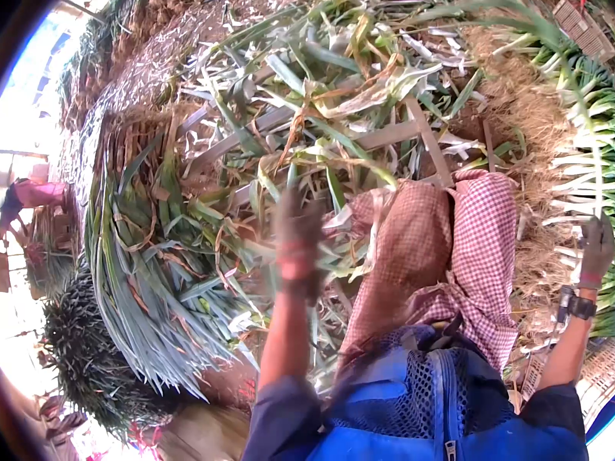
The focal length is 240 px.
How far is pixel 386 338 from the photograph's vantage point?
0.362m

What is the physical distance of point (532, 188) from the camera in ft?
1.748

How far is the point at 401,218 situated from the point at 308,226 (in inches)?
7.42

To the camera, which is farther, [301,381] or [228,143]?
[228,143]

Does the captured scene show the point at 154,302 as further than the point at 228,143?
No

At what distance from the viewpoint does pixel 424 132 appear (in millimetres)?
470

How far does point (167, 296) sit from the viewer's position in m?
0.546

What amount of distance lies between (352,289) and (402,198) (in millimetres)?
366

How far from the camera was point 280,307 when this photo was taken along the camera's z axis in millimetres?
340

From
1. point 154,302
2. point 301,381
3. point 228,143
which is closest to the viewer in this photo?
point 301,381

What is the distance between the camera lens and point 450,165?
0.706 m

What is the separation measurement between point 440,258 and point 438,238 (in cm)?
4.0

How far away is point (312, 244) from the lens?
371 mm

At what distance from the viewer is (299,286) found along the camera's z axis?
0.348 metres

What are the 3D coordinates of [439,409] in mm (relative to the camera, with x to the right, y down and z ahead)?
(123, 179, 154)

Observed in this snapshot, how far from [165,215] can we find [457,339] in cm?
72.2

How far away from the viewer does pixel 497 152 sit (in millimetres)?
630

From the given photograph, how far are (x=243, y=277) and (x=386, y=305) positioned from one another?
1.777ft

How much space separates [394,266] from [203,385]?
4.276ft

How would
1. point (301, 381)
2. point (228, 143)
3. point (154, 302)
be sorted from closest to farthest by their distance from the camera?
point (301, 381)
point (154, 302)
point (228, 143)

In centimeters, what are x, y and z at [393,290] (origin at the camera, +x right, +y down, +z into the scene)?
(15.2, 10.8, 39.2)

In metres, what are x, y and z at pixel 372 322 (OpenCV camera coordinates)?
(0.114, 0.166, 0.388)
